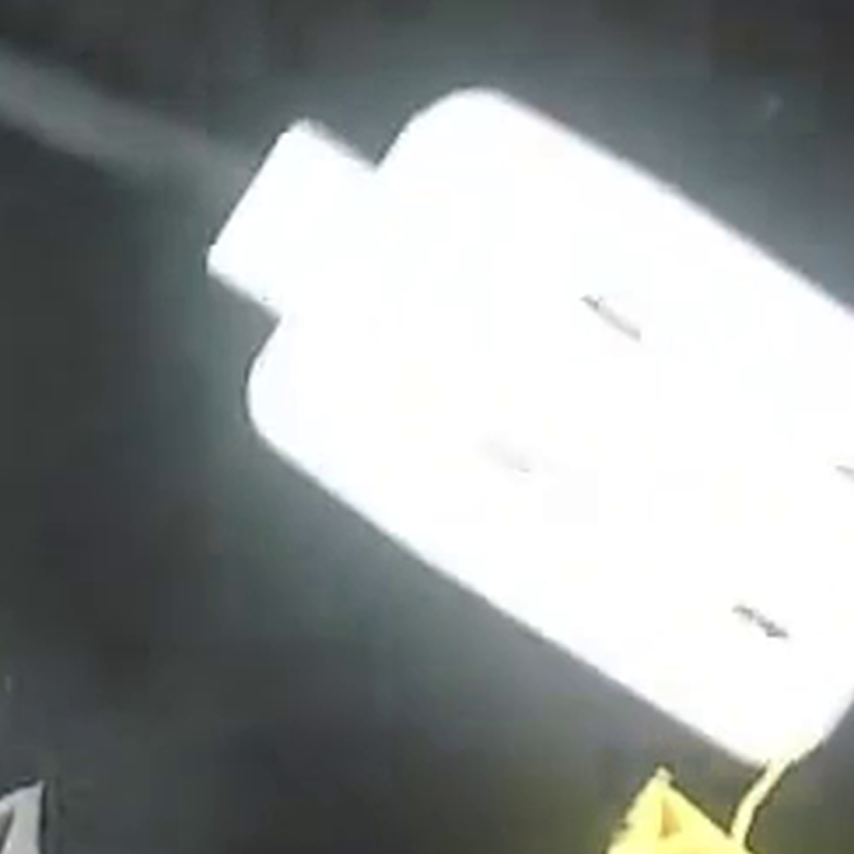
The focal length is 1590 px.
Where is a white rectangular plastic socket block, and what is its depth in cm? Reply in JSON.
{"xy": [554, 376], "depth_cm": 13.5}
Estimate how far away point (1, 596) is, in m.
0.140
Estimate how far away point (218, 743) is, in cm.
14.4
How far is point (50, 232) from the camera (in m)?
0.134
